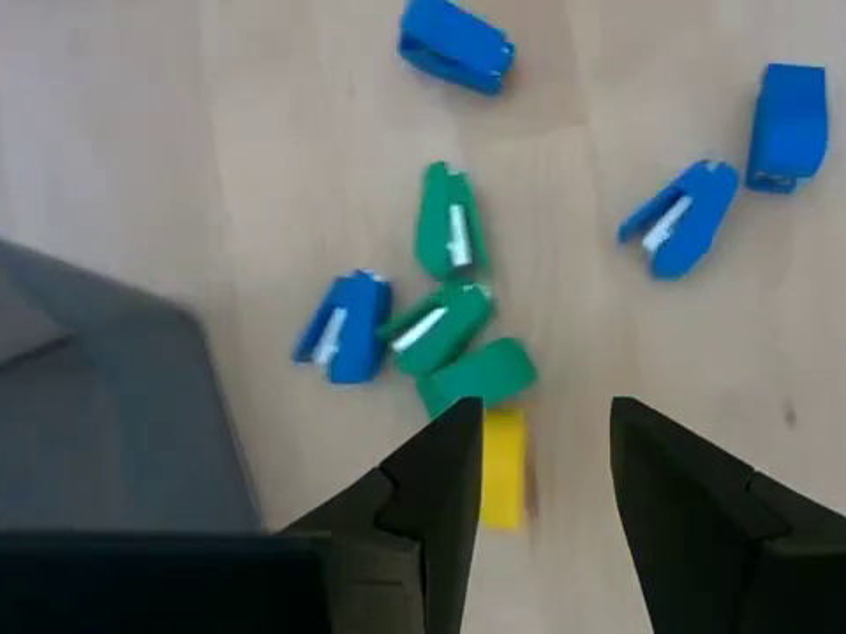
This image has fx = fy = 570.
Input: Were the blue staple remover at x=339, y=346 dragged directly away from the gripper, would it drift left or right in this view?
1: right 2: left
Output: 2
Input: Should a rope on the grey bin at x=76, y=432 be pulled rightwards to centre it in the frame?
1: yes 2: no
Output: 1
Input: If someone wants to set a spoon beside the blue staple remover on the side opposite the gripper, which side, left or right, in the camera's view should they use?
1: left 2: right
Output: 1
